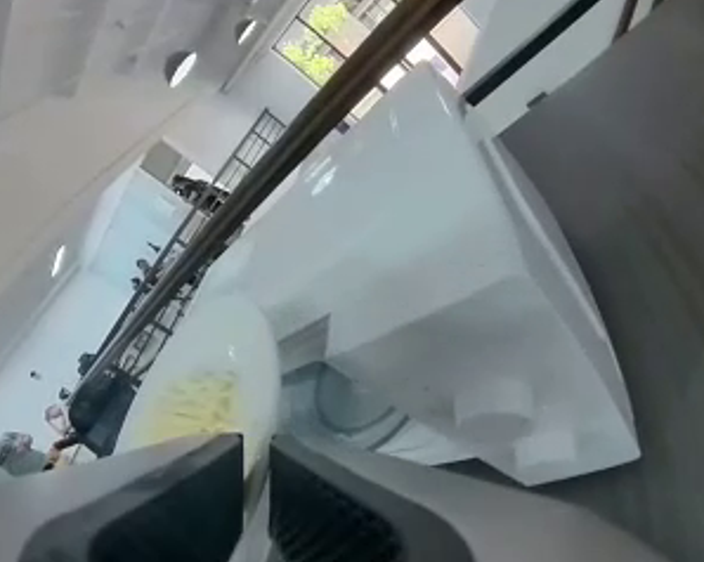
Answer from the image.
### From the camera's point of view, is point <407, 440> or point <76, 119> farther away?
point <76, 119>

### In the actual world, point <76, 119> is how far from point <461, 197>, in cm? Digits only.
560.9

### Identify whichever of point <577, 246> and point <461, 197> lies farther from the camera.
point <577, 246>

